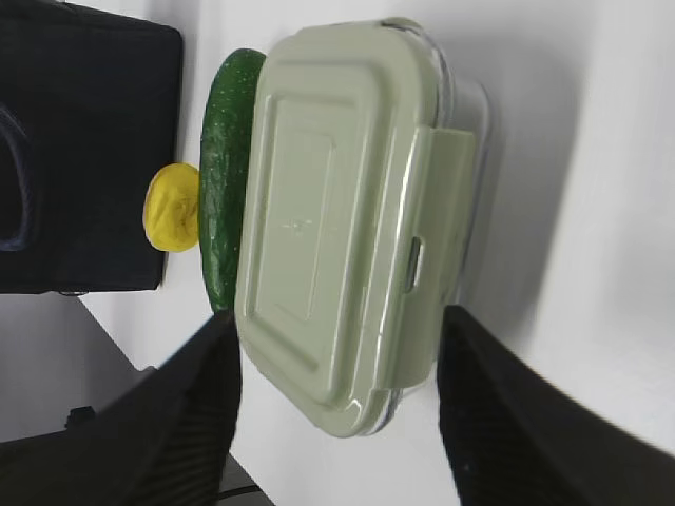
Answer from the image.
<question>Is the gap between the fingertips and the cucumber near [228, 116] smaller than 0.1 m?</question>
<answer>nope</answer>
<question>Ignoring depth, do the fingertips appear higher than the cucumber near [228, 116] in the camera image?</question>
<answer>nope</answer>
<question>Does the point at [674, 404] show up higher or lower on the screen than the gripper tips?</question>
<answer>lower</answer>
